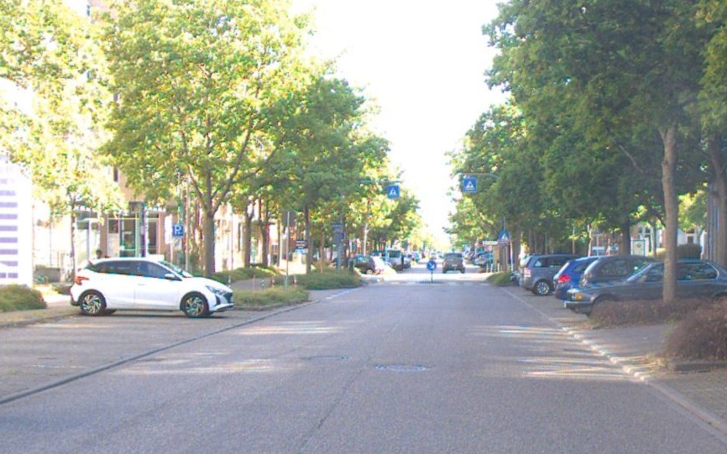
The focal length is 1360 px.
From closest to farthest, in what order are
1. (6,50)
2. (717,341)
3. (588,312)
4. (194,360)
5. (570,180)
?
(717,341) < (194,360) < (588,312) < (6,50) < (570,180)

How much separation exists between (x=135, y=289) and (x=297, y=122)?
7935mm

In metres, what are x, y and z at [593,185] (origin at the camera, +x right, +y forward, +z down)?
(9.08, 52.92, -1.57)

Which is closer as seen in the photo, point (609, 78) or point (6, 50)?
point (609, 78)

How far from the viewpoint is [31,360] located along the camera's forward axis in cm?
2102

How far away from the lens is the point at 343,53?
137 ft

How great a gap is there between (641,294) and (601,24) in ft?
38.3

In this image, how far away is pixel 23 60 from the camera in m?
35.0

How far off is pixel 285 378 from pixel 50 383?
2.94 m

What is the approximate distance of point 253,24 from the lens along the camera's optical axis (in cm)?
3979

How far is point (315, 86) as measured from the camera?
40682 millimetres

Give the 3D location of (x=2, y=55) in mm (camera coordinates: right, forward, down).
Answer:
(-8916, 34798, -4066)

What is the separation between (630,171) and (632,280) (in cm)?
1821

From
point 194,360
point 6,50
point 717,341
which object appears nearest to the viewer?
point 717,341

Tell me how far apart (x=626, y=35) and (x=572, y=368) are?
6091 mm

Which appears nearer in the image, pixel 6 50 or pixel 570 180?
pixel 6 50

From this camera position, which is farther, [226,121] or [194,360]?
[226,121]

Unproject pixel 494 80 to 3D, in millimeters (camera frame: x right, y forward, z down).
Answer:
(3072, 31772, -3285)

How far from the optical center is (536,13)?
763 inches

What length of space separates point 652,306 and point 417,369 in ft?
37.7

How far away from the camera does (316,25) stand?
41307 mm

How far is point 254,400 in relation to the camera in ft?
49.3

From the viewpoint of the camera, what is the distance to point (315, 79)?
4007 cm
